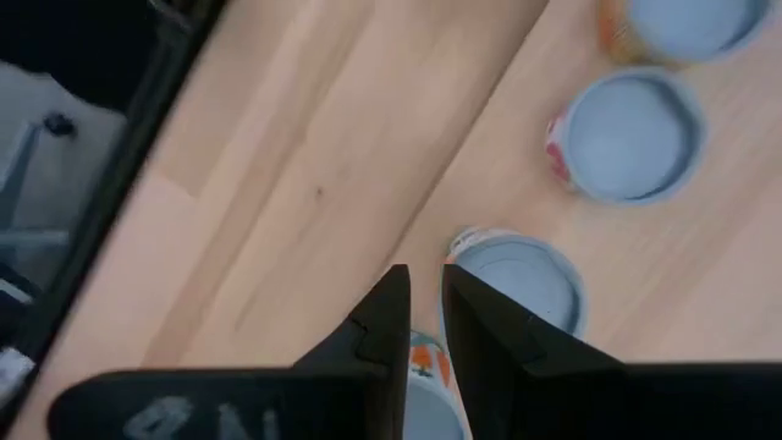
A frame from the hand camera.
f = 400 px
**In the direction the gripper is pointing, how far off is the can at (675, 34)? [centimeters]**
It's 10cm.

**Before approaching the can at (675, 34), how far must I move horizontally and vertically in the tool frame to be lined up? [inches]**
In the gripper's own frame, pointing the fingers straight at the can at (675, 34) calls for a shift of 5in to the right and 3in up.

